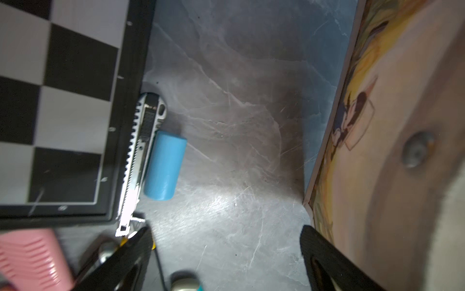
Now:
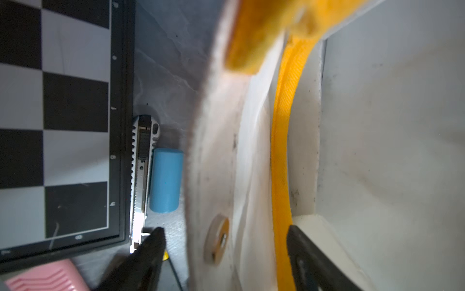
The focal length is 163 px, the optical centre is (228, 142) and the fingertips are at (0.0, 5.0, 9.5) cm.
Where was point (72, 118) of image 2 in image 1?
[75, 79]
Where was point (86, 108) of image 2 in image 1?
[91, 71]
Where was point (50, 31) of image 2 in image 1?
out of view
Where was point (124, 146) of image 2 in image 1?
[125, 121]
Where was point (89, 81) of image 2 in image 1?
[98, 43]
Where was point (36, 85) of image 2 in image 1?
[41, 37]
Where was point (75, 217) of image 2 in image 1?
[62, 185]
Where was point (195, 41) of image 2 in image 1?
[216, 26]
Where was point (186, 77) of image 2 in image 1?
[202, 62]
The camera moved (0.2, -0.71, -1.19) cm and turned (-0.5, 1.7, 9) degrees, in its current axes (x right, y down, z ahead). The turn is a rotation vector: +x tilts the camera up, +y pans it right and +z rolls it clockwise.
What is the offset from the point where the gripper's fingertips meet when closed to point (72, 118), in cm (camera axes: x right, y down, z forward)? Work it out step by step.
In image 1: (75, 79)
Lens distortion: small, but non-square pixels can throw off triangulation
Depth ≈ 11.4 cm
Right of the camera = (x − centre x) × depth ÷ focal length = (72 − 228) × 11.4 ÷ 163 = -10.9 cm
Down from the camera = (y − centre y) × depth ÷ focal length = (118 − 142) × 11.4 ÷ 163 = -1.7 cm
Offset = (right, down, depth) − fingertips = (-10.9, -1.7, 11.4) − (0.0, 5.0, 9.5) = (-10.9, -6.7, 1.9) cm
Between the fingers? no
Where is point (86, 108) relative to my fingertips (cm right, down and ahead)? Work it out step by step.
In image 1: (91, 71)
Lens distortion: small, but non-square pixels can throw off triangulation
Depth ≈ 11.7 cm
Right of the camera = (x − centre x) × depth ÷ focal length = (86 − 228) × 11.7 ÷ 163 = -10.2 cm
Down from the camera = (y − centre y) × depth ÷ focal length = (108 − 142) × 11.7 ÷ 163 = -2.4 cm
Offset = (right, down, depth) − fingertips = (-10.2, -2.4, 11.7) − (0.0, 5.0, 9.5) = (-10.2, -7.4, 2.2) cm
Between the fingers? no
